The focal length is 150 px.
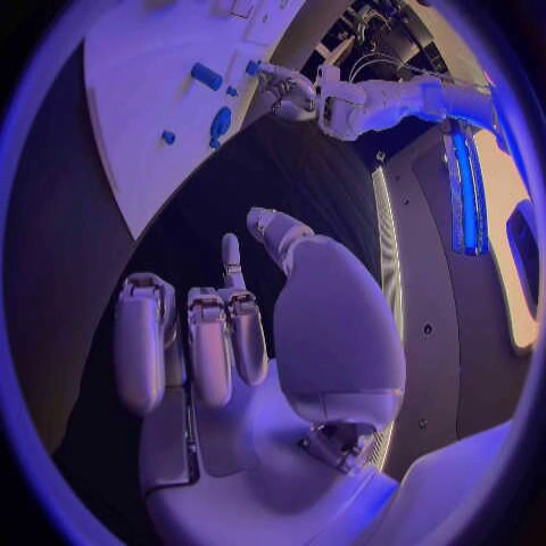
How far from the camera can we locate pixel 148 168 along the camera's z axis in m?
0.154

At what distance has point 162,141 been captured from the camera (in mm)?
148

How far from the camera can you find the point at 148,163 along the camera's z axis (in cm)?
14.7
